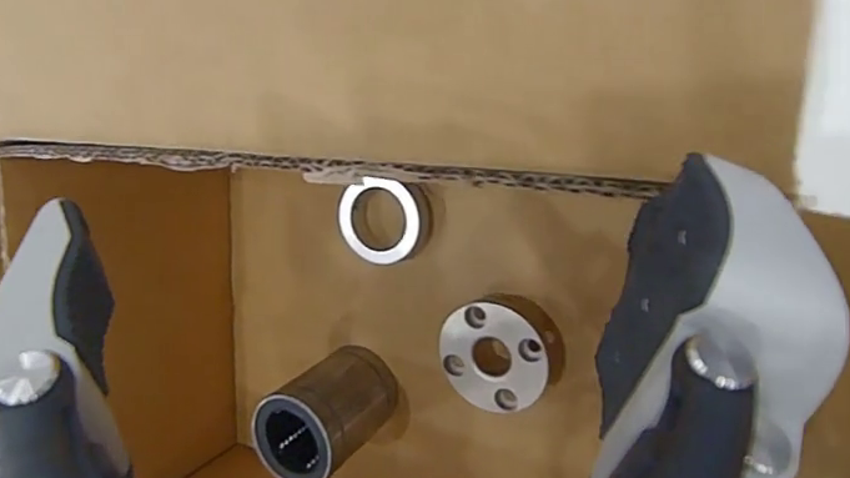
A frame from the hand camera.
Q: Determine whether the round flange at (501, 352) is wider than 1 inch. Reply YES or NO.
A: YES.
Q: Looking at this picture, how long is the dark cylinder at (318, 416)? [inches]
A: Best guess, 3.3 inches.
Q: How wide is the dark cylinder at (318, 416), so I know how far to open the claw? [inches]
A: That'd be about 1.9 inches.
